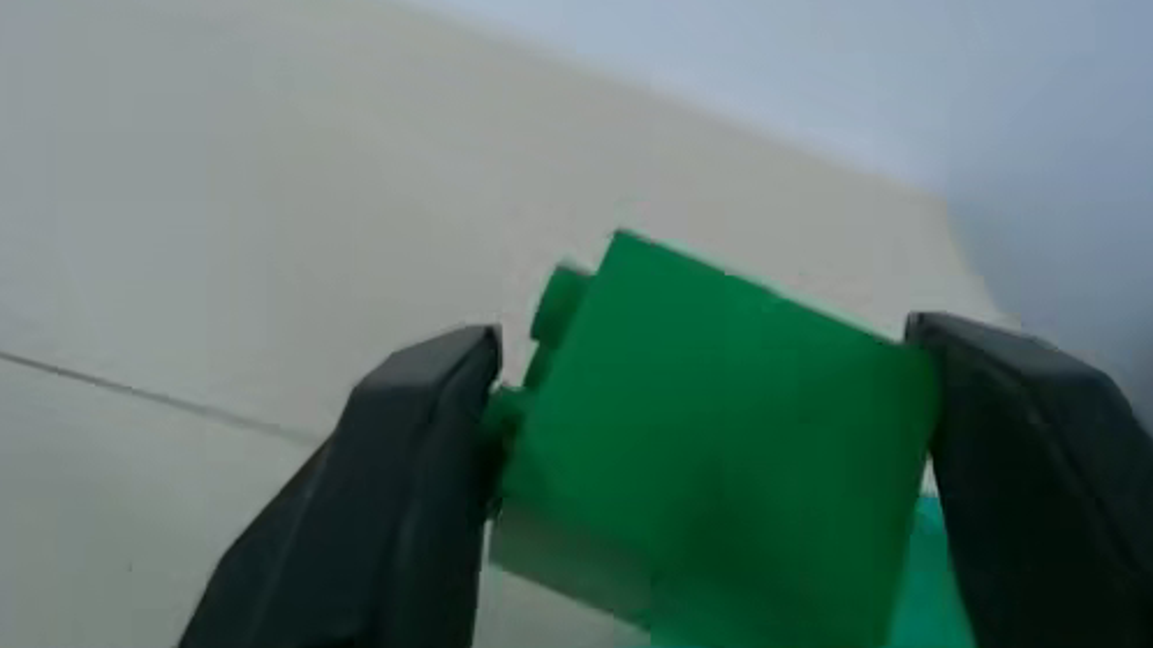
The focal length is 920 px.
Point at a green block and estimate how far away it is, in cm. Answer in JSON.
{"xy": [718, 461], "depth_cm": 8.8}
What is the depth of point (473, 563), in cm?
8.5
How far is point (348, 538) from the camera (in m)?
0.062
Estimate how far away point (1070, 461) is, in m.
0.067
